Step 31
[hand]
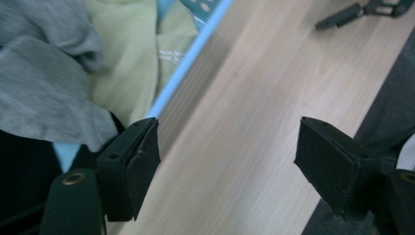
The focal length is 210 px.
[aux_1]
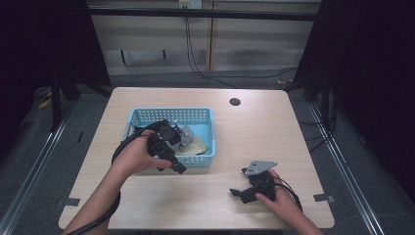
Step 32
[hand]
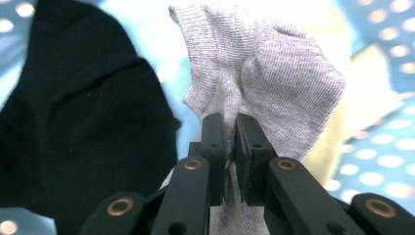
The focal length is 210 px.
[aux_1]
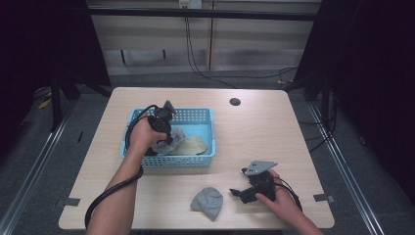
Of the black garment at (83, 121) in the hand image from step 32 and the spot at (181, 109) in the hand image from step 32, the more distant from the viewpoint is the spot at (181, 109) in the hand image from step 32.
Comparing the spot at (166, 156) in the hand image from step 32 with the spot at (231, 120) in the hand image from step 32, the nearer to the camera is the spot at (231, 120) in the hand image from step 32.
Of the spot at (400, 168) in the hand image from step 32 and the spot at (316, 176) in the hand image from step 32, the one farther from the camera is the spot at (316, 176) in the hand image from step 32.
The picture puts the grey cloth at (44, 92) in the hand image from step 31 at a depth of 153 mm.
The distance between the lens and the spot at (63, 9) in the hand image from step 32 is 124 mm.
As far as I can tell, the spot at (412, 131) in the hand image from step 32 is 124 mm from the camera.
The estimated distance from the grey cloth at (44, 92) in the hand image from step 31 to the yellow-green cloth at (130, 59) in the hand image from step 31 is 68 mm.
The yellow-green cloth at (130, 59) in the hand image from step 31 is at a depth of 184 mm.
